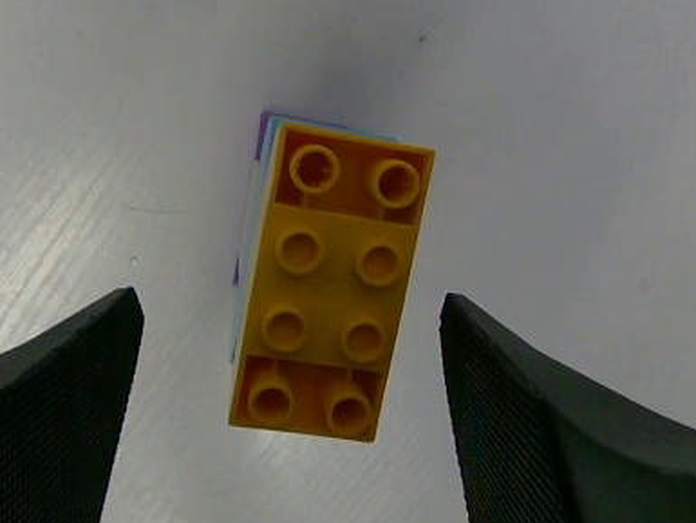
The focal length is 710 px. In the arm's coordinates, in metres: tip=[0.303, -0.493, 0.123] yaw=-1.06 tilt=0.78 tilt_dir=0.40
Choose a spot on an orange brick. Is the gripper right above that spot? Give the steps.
Orange brick: at (328, 279)
Going straight down, the gripper lands at: (287, 304)
Error right in the image: about 0.007 m
Error up in the image: about 0.006 m
Image right, in the arm's axes = (cos(yaw), sin(yaw)) = (cos(-1.06), sin(-1.06)) = (0.489, -0.872)
Image up, in the arm's axes = (-sin(yaw), cos(yaw)) = (0.872, 0.489)
Move = error right * image right + error up * image up = 0.007 * (0.489, -0.872) + 0.006 * (0.872, 0.489) = (0.009, -0.003) m
New position = tip + move = (0.303, -0.493) + (0.009, -0.003) = (0.312, -0.496) m
Distance to move = sqrt(0.009^2 + (-0.003)^2) = 0.009 m
Lined up (within 0.02 m)? 0.009 < 0.02, so yes
